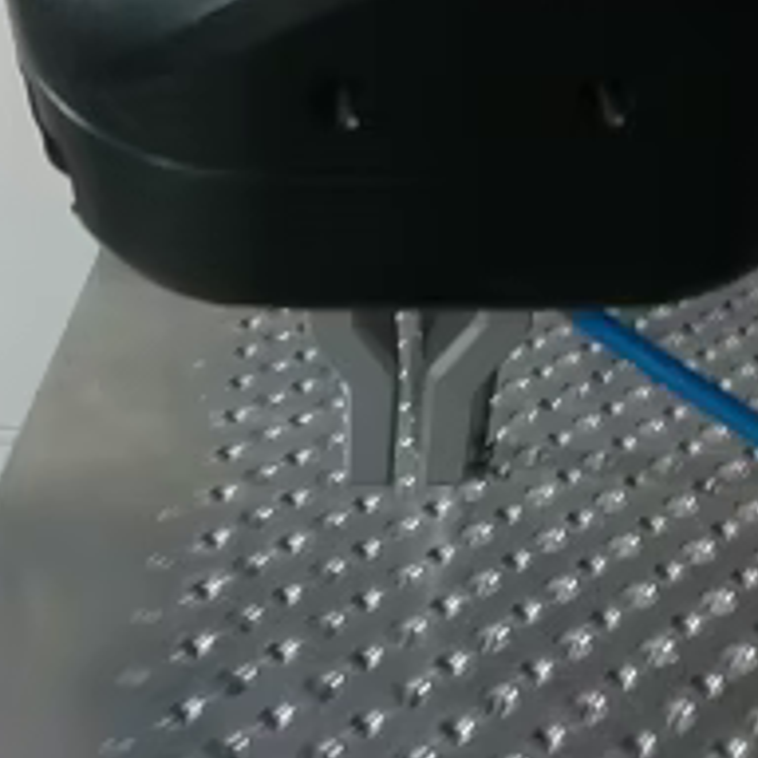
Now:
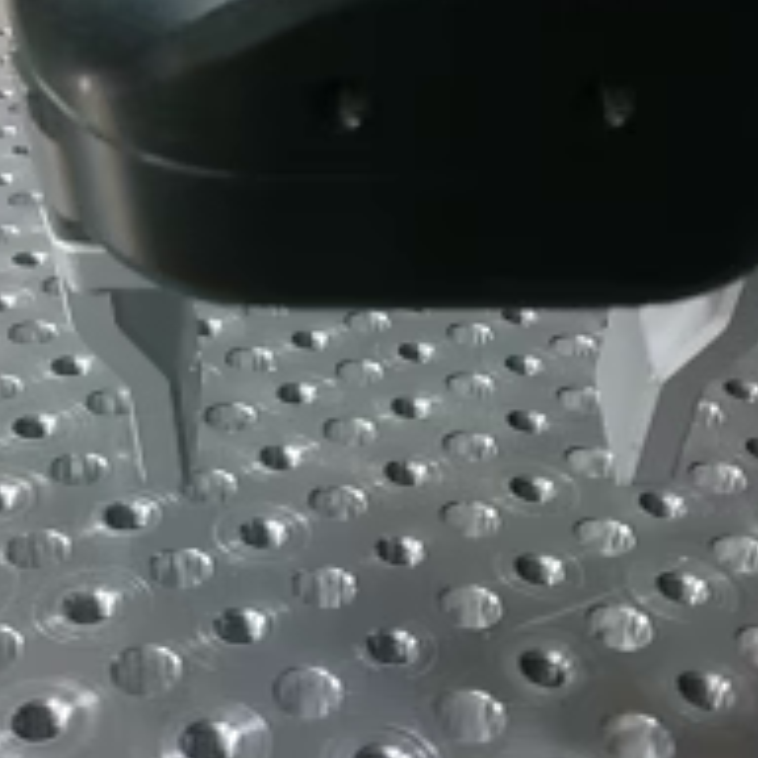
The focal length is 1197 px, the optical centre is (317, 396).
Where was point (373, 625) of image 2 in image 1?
out of view
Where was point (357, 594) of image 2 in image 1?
out of view
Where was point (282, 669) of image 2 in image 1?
out of view
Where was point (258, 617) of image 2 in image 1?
out of view
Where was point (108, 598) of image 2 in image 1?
out of view
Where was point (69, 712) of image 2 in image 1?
out of view
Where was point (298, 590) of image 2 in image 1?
out of view
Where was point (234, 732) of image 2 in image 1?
out of view
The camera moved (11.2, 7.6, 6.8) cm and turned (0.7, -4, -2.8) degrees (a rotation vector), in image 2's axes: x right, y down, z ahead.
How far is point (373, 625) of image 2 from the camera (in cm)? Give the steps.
Same point in image 1: out of view, so can't triangulate
Estimated depth ≈ 15.9 cm
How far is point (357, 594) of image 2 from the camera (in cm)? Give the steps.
Same point in image 1: out of view, so can't triangulate
Estimated depth ≈ 16.4 cm
